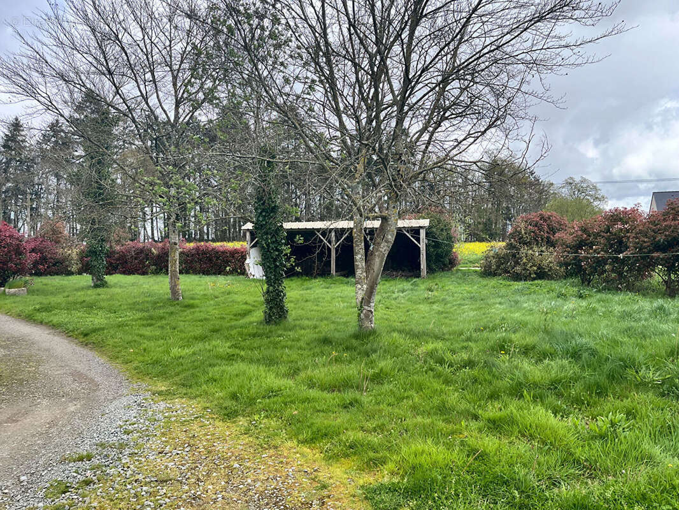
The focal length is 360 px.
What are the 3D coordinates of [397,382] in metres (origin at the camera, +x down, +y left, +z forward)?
(1.58, -0.72, 4.42)

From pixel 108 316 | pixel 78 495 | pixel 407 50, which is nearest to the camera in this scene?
pixel 78 495

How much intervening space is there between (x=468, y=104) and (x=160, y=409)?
239 inches

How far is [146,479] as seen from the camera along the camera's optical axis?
2826mm

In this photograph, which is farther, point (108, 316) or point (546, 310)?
point (108, 316)

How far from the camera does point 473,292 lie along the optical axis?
11430mm

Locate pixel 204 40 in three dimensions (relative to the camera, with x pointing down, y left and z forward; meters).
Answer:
(-4.39, 2.77, 7.33)

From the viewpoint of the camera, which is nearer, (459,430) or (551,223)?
(459,430)

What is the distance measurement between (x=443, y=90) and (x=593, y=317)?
4.86m

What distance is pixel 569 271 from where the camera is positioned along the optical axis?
41.5ft

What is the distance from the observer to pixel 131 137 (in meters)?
10.1

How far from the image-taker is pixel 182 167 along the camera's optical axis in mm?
7965

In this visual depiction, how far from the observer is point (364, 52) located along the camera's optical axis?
5.86m

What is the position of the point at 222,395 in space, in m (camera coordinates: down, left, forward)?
(1.73, 1.44, 4.42)

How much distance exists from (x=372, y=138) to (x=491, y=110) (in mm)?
2027

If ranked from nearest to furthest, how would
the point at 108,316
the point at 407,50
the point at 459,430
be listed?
1. the point at 459,430
2. the point at 407,50
3. the point at 108,316

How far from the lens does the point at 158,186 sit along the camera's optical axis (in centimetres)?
783

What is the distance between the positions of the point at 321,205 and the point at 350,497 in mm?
5492

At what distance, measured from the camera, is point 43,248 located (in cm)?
1894

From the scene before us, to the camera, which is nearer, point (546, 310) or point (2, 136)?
point (546, 310)

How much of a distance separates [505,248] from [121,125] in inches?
580

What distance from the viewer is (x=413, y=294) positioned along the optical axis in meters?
11.8

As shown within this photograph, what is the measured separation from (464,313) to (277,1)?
7103 millimetres
